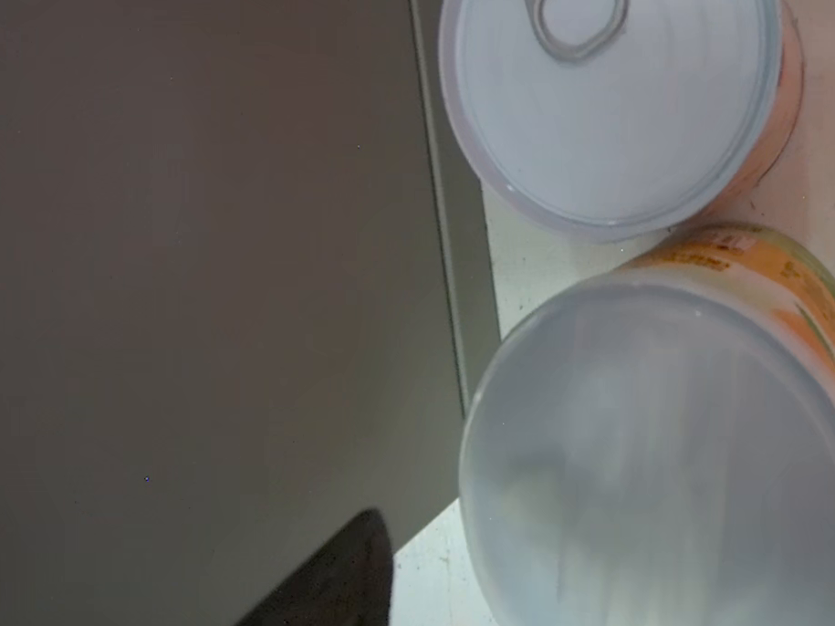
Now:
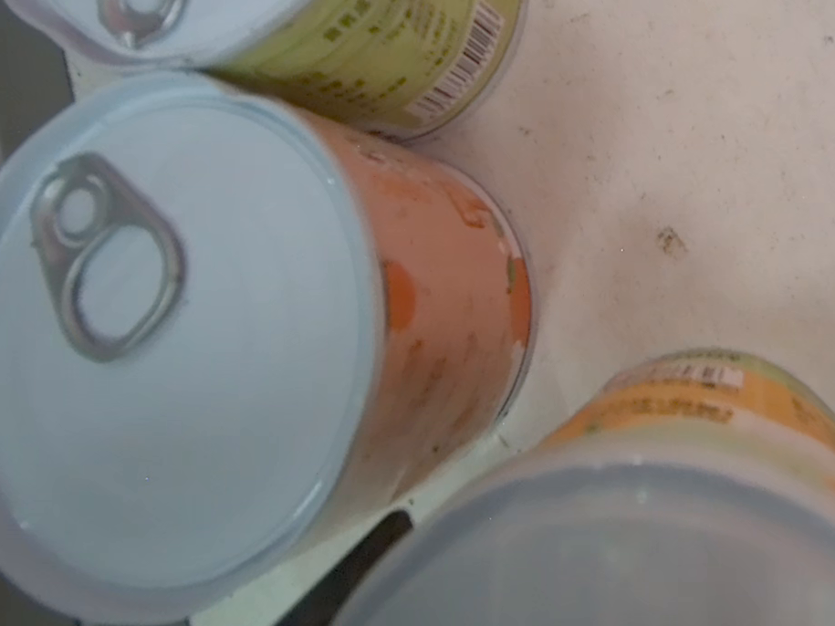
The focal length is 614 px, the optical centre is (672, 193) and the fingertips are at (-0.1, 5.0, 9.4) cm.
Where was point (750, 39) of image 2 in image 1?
out of view
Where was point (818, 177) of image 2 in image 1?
out of view
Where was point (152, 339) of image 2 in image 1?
[598, 54]
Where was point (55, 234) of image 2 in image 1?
out of view
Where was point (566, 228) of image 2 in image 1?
out of view
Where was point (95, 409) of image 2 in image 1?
[550, 95]
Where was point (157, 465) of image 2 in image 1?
[592, 142]
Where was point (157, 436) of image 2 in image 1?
[594, 122]
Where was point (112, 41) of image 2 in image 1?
out of view
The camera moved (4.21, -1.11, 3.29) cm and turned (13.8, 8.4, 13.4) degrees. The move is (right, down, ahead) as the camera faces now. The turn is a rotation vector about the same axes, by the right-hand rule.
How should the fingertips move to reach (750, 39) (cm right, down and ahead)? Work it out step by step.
Match in image 1: out of view, so can't triangulate
Depth ≈ 14.6 cm
Right of the camera ≈ 1.9 cm
Down from the camera ≈ -3.4 cm
Offset = (right, down, depth) - fingertips = (1.9, -3.4, 14.6) - (-0.1, 5.0, 9.4) = (2.0, -8.4, 5.2) cm
If I closed now, would that point be between the fingertips? no
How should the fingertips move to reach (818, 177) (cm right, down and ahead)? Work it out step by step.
Match in image 1: out of view, so can't triangulate
Depth ≈ 14.0 cm
Right of the camera = (x - centre x) * depth / focal length = (818 - 672) * 14.0 / 614 = 3.3 cm
Down from the camera = (y - centre y) * depth / focal length = (177 - 193) * 14.0 / 614 = -0.4 cm
Offset = (right, down, depth) - fingertips = (3.3, -0.4, 14.0) - (-0.1, 5.0, 9.4) = (3.4, -5.4, 4.6) cm
If I closed now, would that point be between the fingertips? no
